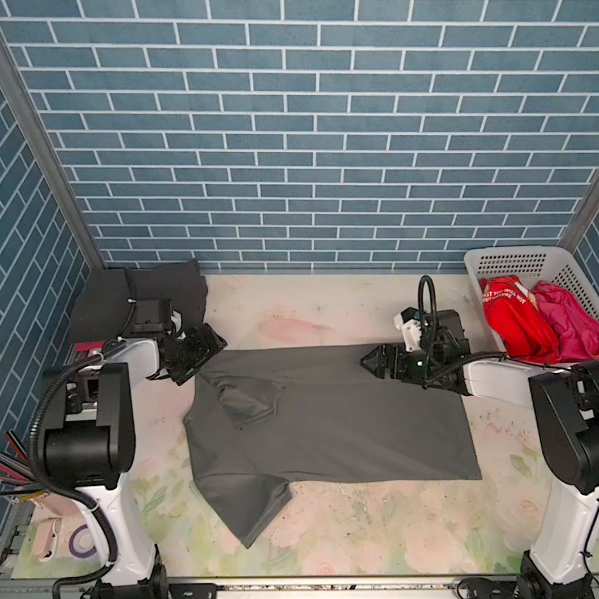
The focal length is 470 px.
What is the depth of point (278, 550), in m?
0.815
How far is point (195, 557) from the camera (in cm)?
80.5
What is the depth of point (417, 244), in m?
1.207
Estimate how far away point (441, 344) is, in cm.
82.5
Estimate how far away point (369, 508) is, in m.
0.860
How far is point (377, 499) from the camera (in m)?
0.871
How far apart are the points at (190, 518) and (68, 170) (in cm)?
77.3
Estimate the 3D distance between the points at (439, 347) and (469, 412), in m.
0.252
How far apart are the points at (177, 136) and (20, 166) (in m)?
0.313
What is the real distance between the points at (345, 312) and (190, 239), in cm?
43.0
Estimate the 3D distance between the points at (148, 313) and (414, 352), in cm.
49.4
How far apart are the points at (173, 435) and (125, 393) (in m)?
0.421
